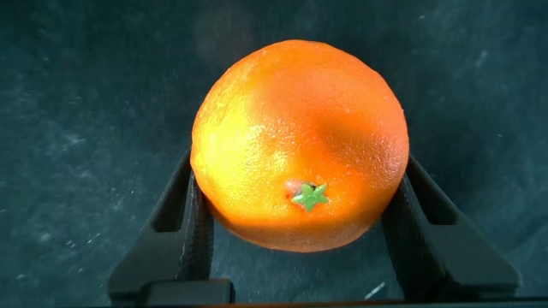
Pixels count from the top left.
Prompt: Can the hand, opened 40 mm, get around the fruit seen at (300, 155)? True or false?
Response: false

